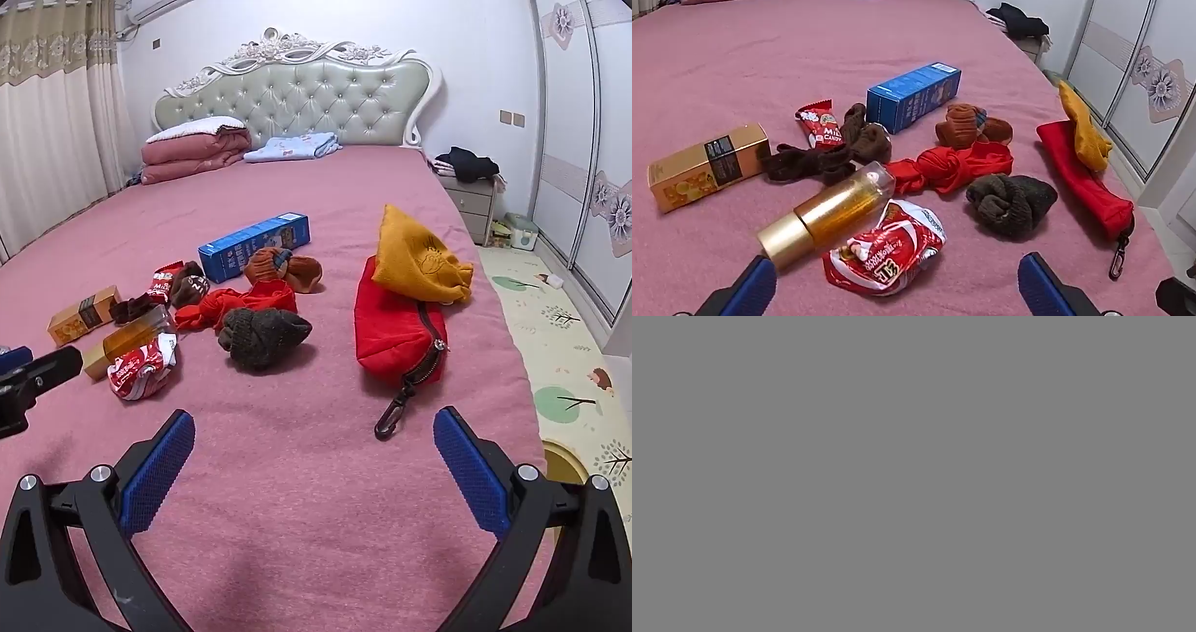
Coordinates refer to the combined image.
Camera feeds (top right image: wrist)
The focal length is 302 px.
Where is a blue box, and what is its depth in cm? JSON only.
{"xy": [912, 95], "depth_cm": 35.0}
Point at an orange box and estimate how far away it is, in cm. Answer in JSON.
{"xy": [707, 167], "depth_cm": 23.2}
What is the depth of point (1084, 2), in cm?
164.4
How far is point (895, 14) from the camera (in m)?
0.959
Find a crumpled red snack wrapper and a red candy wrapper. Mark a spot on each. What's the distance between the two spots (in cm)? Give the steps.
Crumpled red snack wrapper: pixel (883, 255), depth: about 19.9 cm
Red candy wrapper: pixel (820, 125), depth: about 31.7 cm
Gap in the image plane: about 13.0 cm
Depth gap = 31.7 - 19.9 = 11.8 cm
Total distance = sqrt(gap in the image plane^2 + depth gap^2) = sqrt(13.0^2 + 11.8^2) = 17.6 cm
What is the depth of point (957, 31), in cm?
88.9
